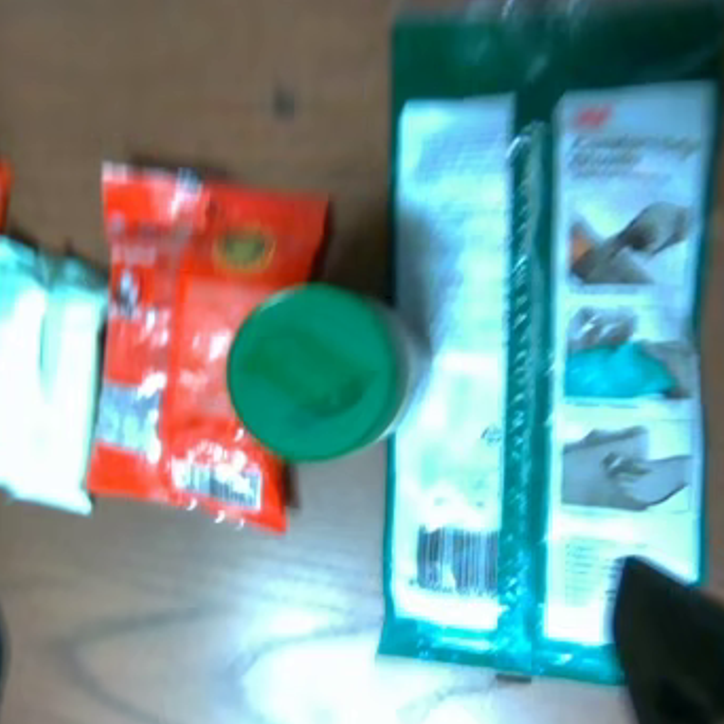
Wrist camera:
Report fingertip-to-long green pouch range. Answer in mm.
About 282 mm.
if the hand moves 300 mm straight ahead, does it still fall short of the round green lid
No.
how far is the hand from the packet located at 216,242 at the finger tips
Answer in mm.
About 251 mm from the packet located at 216,242.
